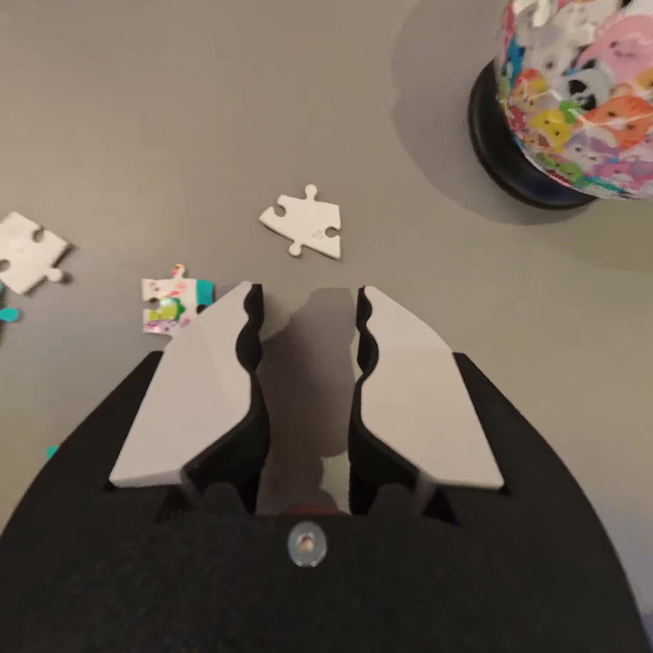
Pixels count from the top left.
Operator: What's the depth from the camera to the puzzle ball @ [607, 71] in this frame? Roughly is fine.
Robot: 10 cm.
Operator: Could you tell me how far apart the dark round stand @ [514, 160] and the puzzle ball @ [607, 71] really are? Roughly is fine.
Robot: 7 cm.
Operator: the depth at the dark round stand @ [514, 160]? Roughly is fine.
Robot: 17 cm.
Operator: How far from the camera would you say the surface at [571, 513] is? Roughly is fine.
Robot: 6 cm.
